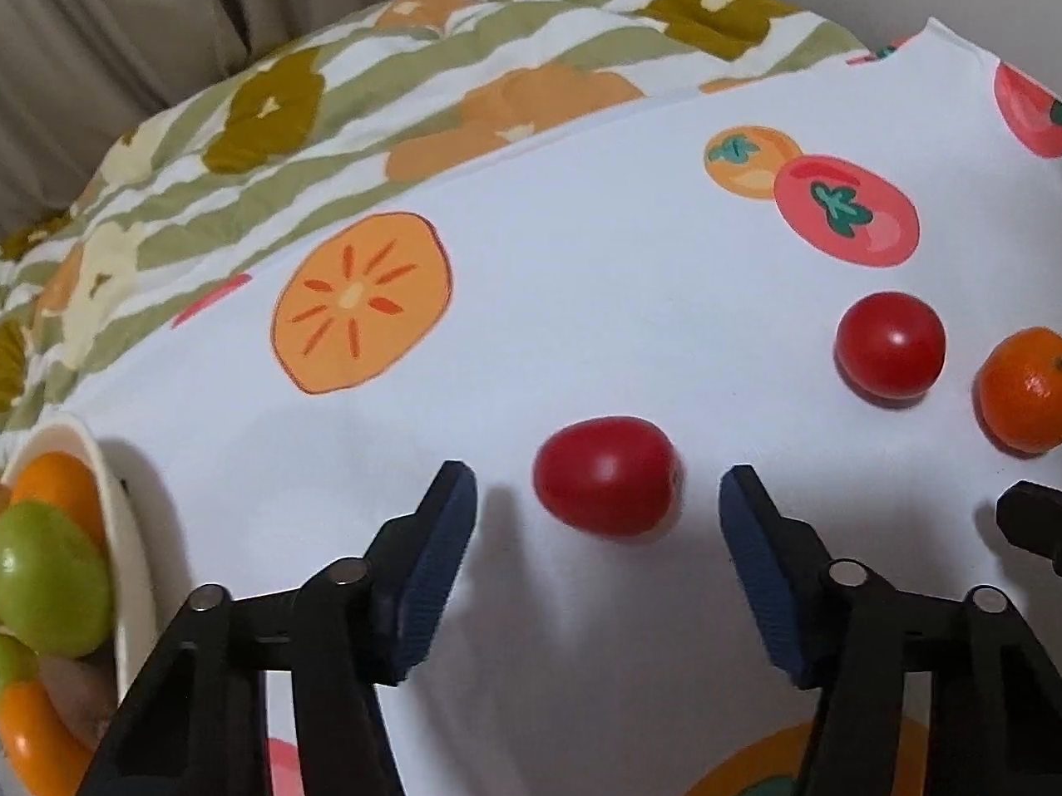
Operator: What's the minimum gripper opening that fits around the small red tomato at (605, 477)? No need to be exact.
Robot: 3cm
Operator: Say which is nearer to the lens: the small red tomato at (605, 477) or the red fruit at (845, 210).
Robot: the small red tomato
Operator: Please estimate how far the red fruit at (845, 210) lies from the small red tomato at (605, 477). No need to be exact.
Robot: 14cm
